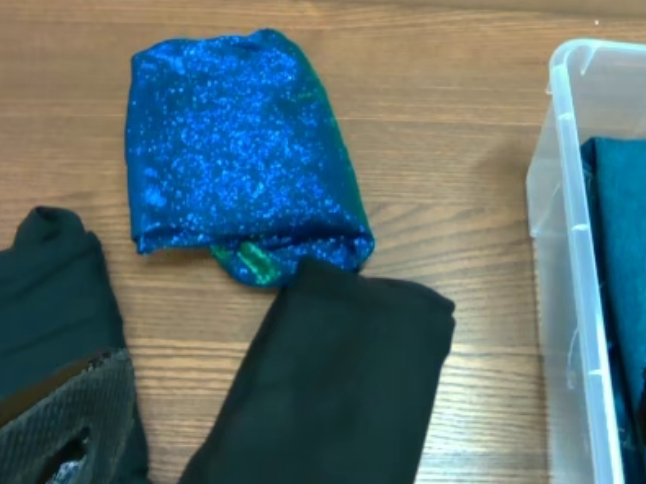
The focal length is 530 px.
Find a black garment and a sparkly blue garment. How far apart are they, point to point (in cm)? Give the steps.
Black garment: at (40, 306), depth ~ 35.8 cm
Sparkly blue garment: at (242, 183), depth ~ 39.1 cm
Difference across the image ~ 15.4 cm
Depth difference = 39.1 - 35.8 = 3.3 cm
Straight-line distance = sqrt(difference across the image**2 + depth difference**2) = sqrt(15.4**2 + 3.3**2) = 15.7 cm
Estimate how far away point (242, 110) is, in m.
0.420
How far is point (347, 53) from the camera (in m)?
0.546
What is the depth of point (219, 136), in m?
0.406
